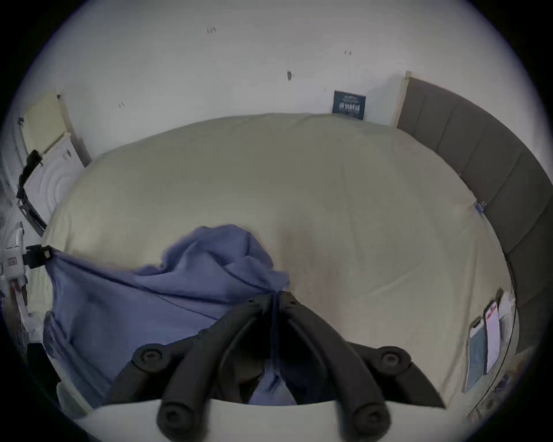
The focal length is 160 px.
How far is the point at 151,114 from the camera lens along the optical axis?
0.64 meters

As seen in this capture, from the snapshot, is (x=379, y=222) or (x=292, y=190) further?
(x=292, y=190)

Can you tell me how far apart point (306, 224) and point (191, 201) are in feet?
0.68

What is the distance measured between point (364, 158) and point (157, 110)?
41.69 inches

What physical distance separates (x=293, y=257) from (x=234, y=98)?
0.84 m

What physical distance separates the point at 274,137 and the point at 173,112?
71.1 centimetres

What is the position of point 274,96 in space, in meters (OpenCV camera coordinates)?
(-0.011, -0.620, 0.663)

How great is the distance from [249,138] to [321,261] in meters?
0.42

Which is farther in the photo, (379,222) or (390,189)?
(390,189)

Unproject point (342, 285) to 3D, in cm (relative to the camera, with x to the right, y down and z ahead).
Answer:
(8.2, 7.9, 18.3)

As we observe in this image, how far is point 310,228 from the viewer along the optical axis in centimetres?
23.7

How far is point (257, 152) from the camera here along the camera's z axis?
388 millimetres

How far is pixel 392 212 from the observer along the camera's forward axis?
0.813 feet

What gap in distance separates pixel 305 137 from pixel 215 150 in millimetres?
268

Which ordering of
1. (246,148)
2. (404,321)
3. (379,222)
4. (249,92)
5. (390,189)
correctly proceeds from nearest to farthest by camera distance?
(404,321) → (379,222) → (390,189) → (246,148) → (249,92)

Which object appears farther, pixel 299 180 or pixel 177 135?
pixel 177 135

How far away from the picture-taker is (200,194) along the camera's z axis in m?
0.29

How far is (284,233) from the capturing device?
0.23 m

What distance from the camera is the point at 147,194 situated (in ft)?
1.00

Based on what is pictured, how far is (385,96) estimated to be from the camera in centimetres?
58.9

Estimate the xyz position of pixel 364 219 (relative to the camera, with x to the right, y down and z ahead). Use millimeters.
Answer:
(143, -2, 242)

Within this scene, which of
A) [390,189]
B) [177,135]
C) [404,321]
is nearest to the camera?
[404,321]

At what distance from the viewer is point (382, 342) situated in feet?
0.43
